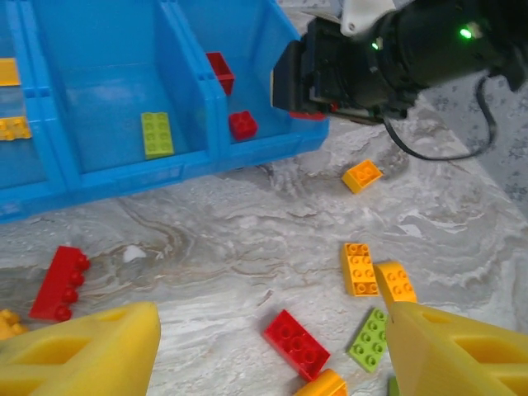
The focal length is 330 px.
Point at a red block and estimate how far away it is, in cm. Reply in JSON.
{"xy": [58, 293], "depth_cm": 27.5}
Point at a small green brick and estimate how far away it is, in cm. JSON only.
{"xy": [367, 350], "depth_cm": 34.4}
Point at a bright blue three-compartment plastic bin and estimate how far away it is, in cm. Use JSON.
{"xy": [103, 62], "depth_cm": 44.2}
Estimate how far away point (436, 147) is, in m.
0.56
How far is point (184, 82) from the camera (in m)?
0.37
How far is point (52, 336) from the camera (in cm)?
7.0
